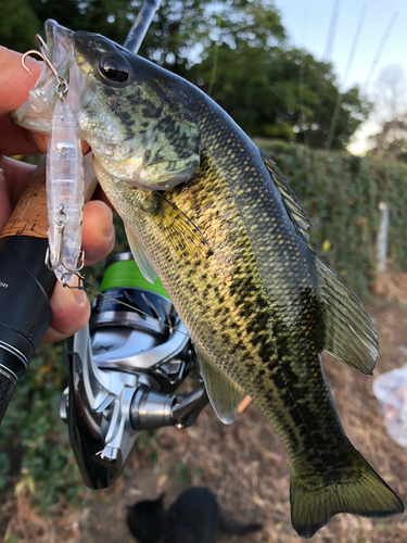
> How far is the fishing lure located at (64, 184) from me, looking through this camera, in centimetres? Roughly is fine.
15cm.
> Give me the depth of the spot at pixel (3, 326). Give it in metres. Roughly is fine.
0.15m.
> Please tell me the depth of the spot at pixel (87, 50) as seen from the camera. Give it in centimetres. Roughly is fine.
17cm.
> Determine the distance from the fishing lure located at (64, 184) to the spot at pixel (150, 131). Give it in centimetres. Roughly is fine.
5cm.
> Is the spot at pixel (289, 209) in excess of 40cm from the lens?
No.
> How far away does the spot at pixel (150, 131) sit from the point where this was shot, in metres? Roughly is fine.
0.18m.
